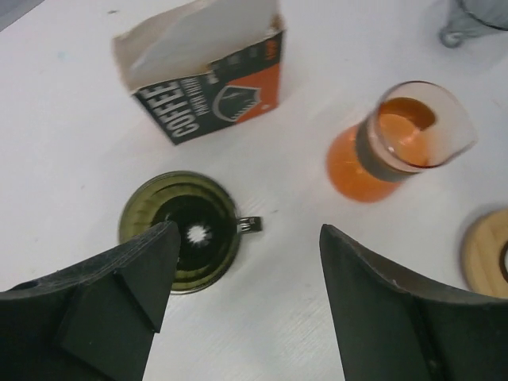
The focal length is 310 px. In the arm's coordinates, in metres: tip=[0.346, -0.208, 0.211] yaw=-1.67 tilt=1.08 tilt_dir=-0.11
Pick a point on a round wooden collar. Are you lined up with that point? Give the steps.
Round wooden collar: pixel (486, 241)
Where the gripper would land if lowered straight down: (251, 241)
Offset right in the picture ~ 0.248 m
Offset up in the picture ~ 0.001 m
Picture right, in the arm's axes = (cos(yaw), sin(yaw)) = (cos(-1.67), sin(-1.67)) = (-0.099, -0.995)
Picture up, in the arm's axes = (-sin(yaw), cos(yaw)) = (0.995, -0.099)
Move = offset right * picture right + offset up * picture up = 0.248 * (-0.099, -0.995) + 0.001 * (0.995, -0.099) = (-0.024, -0.247) m
New position = tip + move = (0.346, -0.208) + (-0.024, -0.247) = (0.322, -0.455) m
Length of the move = sqrt((-0.024)**2 + (-0.247)**2) = 0.248 m
Lined up (within 0.02 m)? 0.248 >= 0.02, so no
